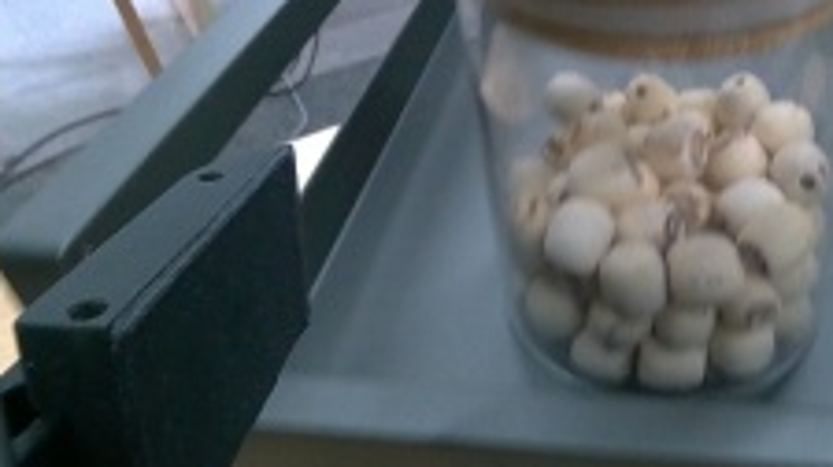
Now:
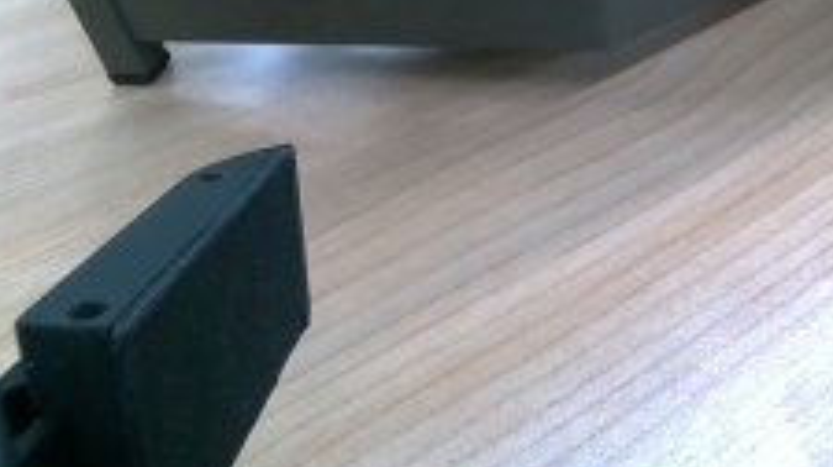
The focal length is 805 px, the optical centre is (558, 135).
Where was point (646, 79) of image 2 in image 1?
out of view
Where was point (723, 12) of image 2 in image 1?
out of view
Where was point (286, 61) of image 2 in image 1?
out of view
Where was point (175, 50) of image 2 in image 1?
out of view
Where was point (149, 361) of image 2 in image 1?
on the gripper
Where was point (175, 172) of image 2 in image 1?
out of view
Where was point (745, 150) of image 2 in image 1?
out of view
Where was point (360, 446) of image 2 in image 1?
out of view
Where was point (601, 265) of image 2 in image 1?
out of view
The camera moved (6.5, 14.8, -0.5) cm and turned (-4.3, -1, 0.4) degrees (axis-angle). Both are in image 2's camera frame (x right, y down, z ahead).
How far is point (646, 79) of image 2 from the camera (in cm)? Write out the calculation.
Match in image 1: out of view, so can't triangulate
Depth by eye ≈ 18.9 cm
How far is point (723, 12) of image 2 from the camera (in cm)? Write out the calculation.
Match in image 1: out of view, so can't triangulate
Depth by eye ≈ 21.0 cm
